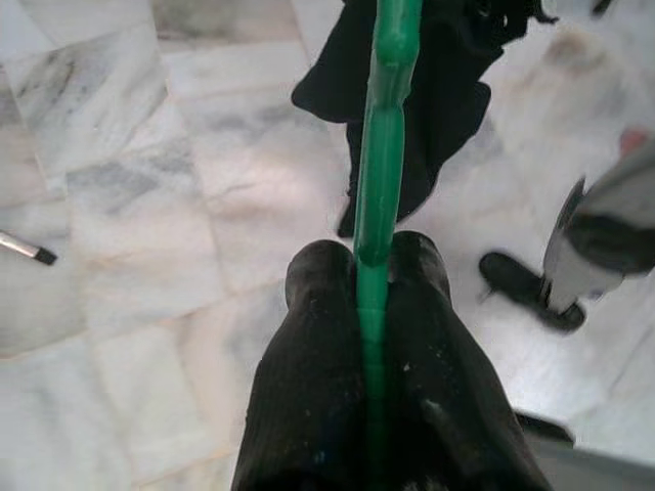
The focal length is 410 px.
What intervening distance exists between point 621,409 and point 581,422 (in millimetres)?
69

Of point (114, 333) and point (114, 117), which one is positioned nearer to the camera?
point (114, 333)

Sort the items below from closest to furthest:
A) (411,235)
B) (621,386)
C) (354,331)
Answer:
1. (354,331)
2. (411,235)
3. (621,386)

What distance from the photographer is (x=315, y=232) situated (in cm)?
75.2

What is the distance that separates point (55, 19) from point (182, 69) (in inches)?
13.25

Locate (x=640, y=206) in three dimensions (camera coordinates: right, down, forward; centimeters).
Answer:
(25.4, -3.5, 33.6)

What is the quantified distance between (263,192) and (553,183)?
0.543 meters

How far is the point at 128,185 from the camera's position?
80.1 centimetres

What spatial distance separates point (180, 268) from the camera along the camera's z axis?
75.0 centimetres

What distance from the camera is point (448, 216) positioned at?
753mm

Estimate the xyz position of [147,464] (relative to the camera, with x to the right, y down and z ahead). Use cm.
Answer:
(-30.0, 35.5, 67.0)

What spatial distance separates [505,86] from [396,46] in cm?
88.5

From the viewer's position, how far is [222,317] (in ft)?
2.372

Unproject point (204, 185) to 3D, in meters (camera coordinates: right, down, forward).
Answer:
(-0.243, -0.122, 0.791)

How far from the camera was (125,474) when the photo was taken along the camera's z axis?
66.9cm

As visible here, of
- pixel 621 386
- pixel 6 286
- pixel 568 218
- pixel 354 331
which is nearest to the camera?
pixel 354 331

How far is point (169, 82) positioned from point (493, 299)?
773 millimetres

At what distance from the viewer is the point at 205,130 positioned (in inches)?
32.37

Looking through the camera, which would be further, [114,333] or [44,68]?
[44,68]

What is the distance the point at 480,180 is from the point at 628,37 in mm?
470

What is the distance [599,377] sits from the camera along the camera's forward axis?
669 millimetres

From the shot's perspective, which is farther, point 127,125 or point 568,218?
point 127,125

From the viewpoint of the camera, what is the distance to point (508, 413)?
73 millimetres
